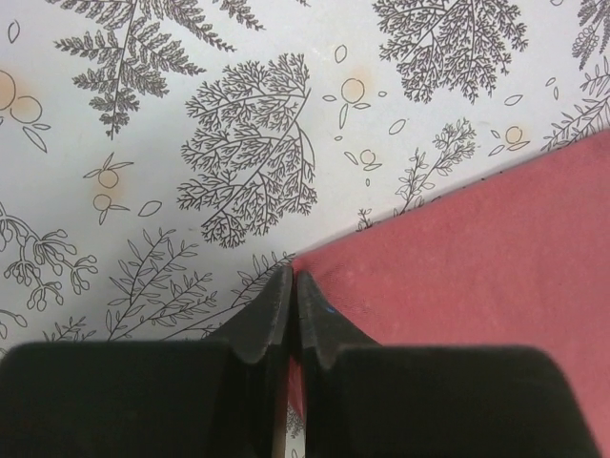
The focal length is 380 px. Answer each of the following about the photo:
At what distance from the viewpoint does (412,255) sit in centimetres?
15.7

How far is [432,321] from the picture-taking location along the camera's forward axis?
6.35 inches

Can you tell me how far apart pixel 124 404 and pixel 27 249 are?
0.13 metres

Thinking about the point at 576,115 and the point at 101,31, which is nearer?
the point at 101,31

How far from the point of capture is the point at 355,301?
0.16 m

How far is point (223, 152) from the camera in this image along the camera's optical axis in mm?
138

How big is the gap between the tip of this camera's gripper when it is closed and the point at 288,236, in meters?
0.02

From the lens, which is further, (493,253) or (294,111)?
(493,253)

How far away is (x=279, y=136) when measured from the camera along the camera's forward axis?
14.0cm

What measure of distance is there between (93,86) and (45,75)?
0.050 feet

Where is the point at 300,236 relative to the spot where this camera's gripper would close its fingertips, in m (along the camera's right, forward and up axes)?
(0.003, 0.001, 0.017)

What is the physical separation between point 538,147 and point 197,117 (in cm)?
14.2

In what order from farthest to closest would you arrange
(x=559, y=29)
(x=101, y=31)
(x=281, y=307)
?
1. (x=559, y=29)
2. (x=101, y=31)
3. (x=281, y=307)

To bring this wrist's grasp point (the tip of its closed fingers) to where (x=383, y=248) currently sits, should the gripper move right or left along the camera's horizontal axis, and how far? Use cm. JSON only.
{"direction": "right", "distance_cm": 3.7}

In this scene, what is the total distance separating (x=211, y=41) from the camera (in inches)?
5.09

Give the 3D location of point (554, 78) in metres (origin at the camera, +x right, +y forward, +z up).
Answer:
(0.106, 0.153, 0.064)

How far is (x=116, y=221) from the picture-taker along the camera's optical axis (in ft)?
0.45

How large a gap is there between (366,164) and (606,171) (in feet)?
0.36

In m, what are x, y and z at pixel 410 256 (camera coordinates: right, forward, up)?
(0.047, 0.157, -0.010)

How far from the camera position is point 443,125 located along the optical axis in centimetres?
15.0

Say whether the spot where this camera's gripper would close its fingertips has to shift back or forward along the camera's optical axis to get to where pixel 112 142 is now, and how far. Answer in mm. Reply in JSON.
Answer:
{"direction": "back", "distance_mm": 18}

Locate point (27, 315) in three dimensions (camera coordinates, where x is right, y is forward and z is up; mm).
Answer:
(-102, 139, -31)

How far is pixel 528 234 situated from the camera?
0.16 m

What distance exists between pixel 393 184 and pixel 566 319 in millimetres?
106

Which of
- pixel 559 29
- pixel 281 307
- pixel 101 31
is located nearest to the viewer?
pixel 281 307

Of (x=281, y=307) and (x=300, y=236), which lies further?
(x=300, y=236)

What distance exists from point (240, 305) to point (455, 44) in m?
0.13
